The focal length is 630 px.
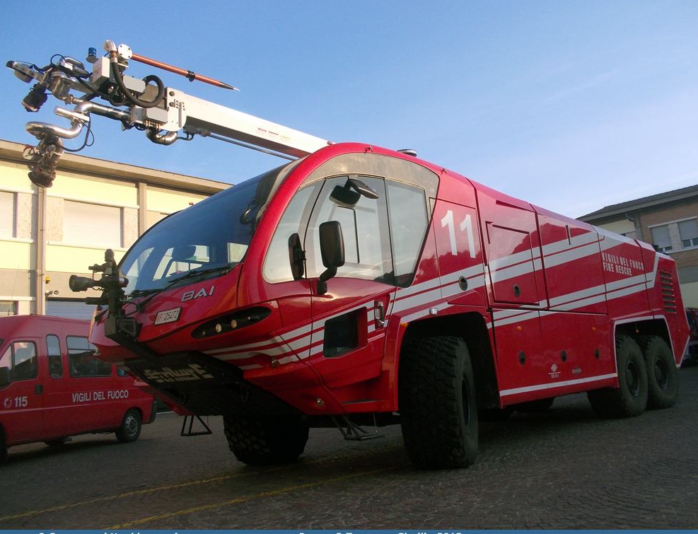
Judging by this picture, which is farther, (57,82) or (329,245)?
(57,82)

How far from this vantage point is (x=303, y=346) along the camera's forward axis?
472 cm

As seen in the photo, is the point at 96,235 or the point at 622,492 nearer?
the point at 622,492

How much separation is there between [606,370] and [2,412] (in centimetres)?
869

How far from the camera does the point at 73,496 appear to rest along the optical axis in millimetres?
5907

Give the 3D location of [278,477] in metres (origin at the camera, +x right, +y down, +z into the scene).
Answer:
(-0.68, 2.01, 6.01)

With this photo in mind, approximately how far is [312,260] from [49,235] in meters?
18.0

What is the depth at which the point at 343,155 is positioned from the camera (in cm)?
550

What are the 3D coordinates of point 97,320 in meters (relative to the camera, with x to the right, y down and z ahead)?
(-2.27, 0.49, 5.68)

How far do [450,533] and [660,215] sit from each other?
3497 cm

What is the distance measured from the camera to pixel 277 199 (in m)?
4.96

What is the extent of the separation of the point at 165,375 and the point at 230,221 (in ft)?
4.58

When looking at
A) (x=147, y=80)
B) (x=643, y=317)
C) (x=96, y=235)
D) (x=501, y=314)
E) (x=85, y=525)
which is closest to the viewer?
(x=85, y=525)

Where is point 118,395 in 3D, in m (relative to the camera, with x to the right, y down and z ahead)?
(-4.40, 2.44, 12.01)

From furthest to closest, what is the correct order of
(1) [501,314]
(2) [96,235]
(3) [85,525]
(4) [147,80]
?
1. (2) [96,235]
2. (4) [147,80]
3. (1) [501,314]
4. (3) [85,525]

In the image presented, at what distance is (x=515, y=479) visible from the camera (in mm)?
5147

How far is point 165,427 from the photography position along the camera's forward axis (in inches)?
602

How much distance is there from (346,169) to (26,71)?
447 cm

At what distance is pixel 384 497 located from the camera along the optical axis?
4651 millimetres

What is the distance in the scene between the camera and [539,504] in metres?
4.26

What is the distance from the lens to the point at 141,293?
5343 millimetres

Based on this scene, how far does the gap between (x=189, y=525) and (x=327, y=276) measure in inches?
77.1

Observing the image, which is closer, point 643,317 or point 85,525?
point 85,525
